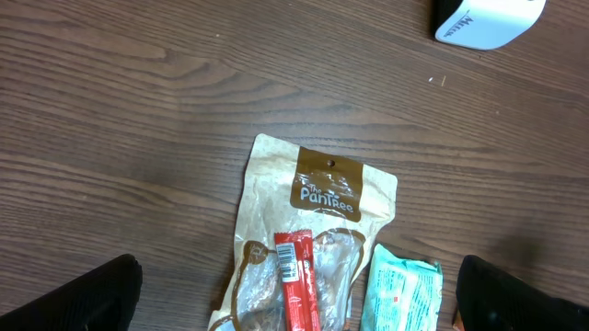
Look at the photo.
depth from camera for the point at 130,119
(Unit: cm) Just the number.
26.2
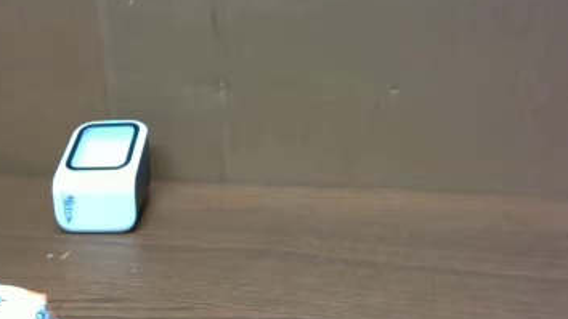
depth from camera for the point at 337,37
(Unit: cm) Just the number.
58.8
